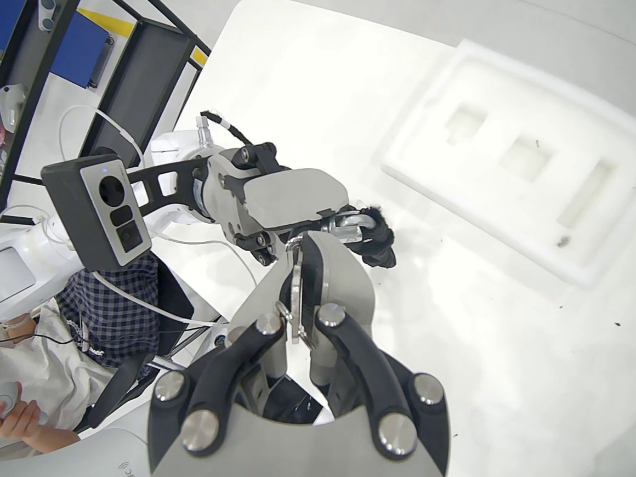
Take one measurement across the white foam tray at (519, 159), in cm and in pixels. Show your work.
Physical size ~ 21.5 cm
Edges: (486, 230), (573, 86)
Apparent size = sqrt((573 - 486)**2 + (230 - 86)**2) = 168 px
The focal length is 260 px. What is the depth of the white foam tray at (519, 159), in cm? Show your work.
Distance from the camera = focal length * physical size / apparent size = 260 * 21.5 / 168 = 33.3 cm
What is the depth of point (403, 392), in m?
0.069
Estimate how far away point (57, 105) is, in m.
1.830
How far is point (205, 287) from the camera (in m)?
0.546
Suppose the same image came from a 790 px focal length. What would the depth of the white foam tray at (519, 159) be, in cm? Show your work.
Distance from the camera = focal length * physical size / apparent size = 790 * 21.5 / 168 = 101.1 cm
